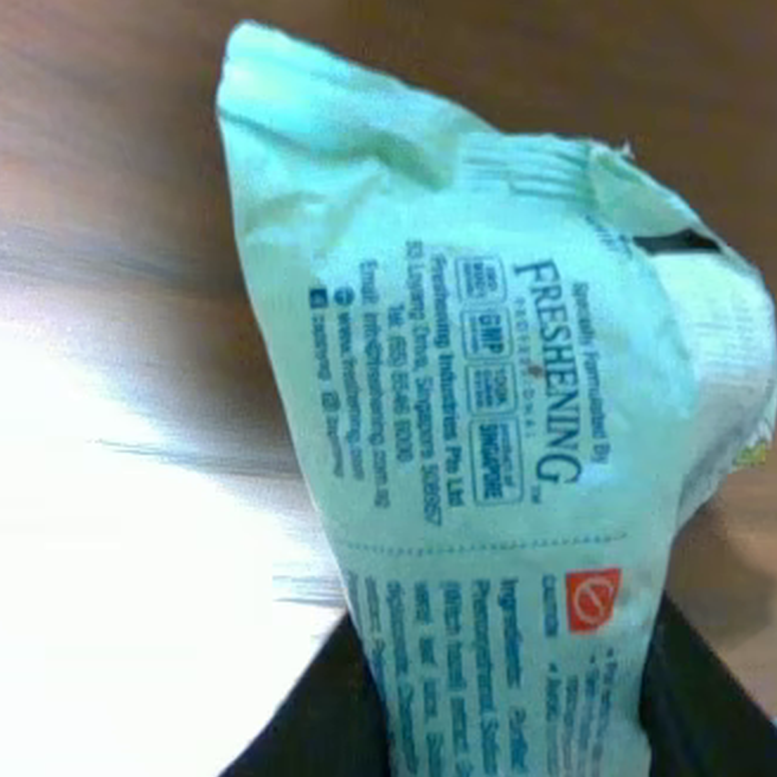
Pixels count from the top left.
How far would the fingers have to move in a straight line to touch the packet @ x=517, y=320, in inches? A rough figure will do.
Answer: about 2 inches
